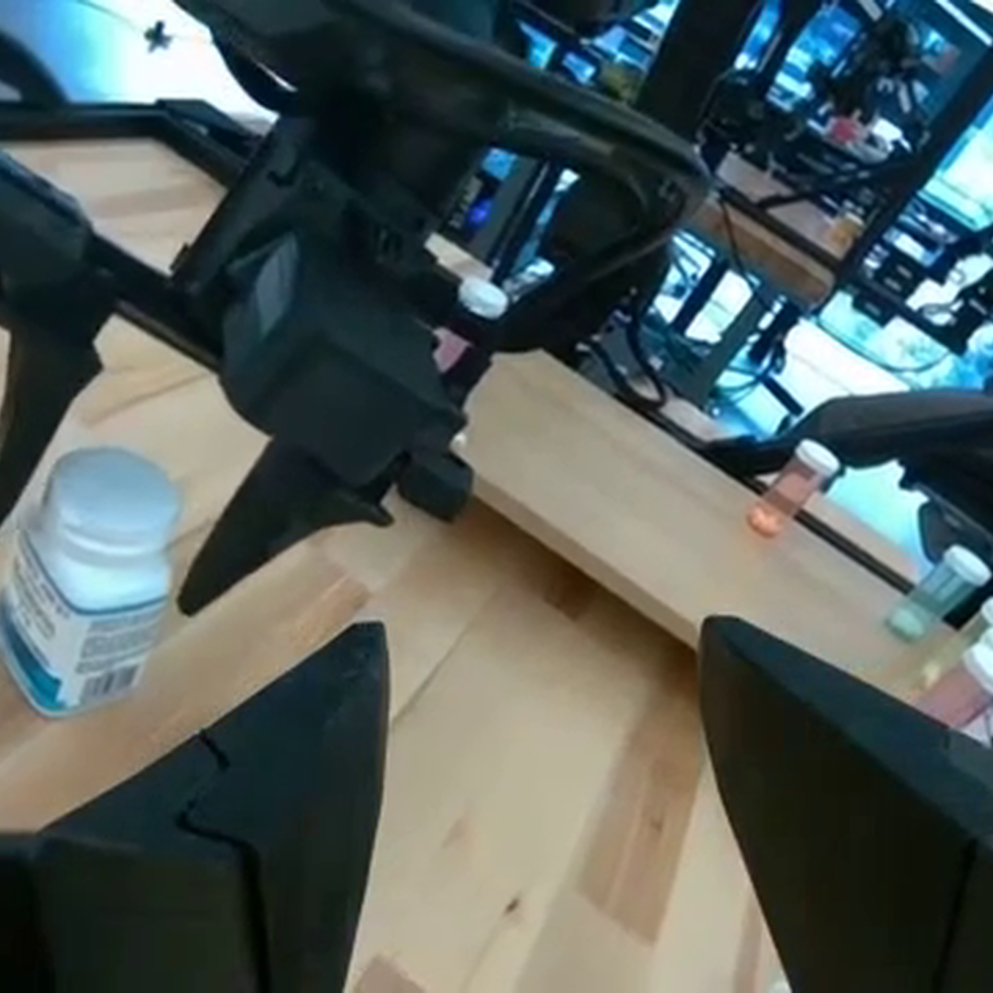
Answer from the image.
Project the fingertip-to-white bottle @ (86,580) vector onto the approach axis: how long is it? (in cm)
Answer: 14.8 cm.
